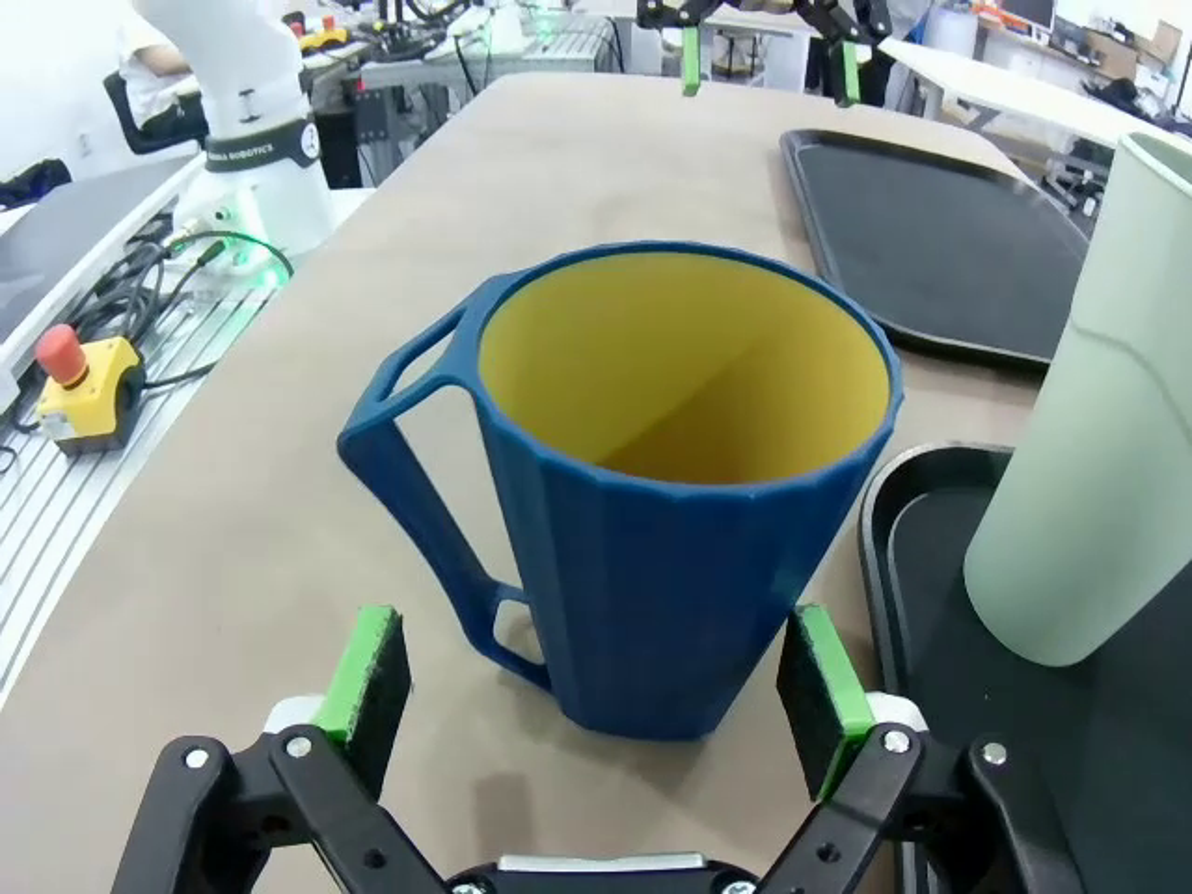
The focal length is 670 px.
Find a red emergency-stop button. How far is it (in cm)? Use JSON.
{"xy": [69, 352], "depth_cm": 40.3}
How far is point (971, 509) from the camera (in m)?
0.243
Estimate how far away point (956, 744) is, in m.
0.175
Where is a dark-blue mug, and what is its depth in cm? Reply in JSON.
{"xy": [652, 541], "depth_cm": 9.9}
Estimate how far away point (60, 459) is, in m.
0.451
